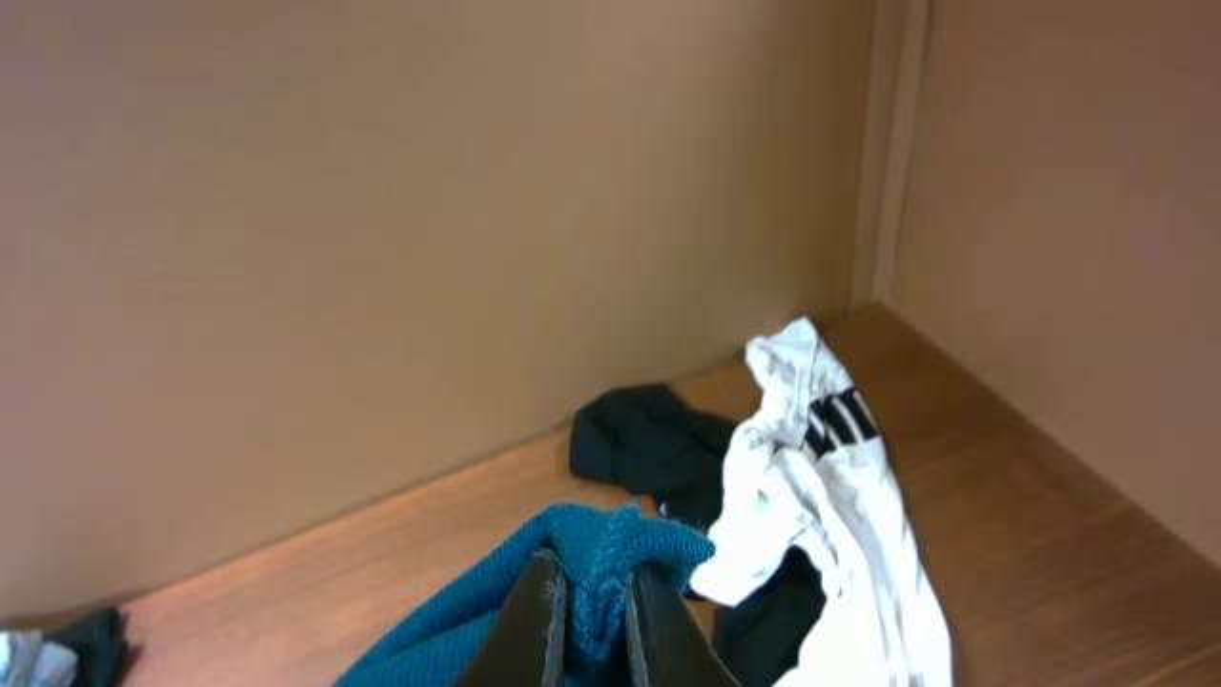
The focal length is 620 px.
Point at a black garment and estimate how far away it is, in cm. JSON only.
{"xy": [760, 628], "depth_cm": 55.0}
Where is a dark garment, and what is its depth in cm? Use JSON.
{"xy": [651, 445], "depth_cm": 74.2}
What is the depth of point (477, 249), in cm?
65.7
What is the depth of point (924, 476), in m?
0.67
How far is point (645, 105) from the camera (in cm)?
62.0
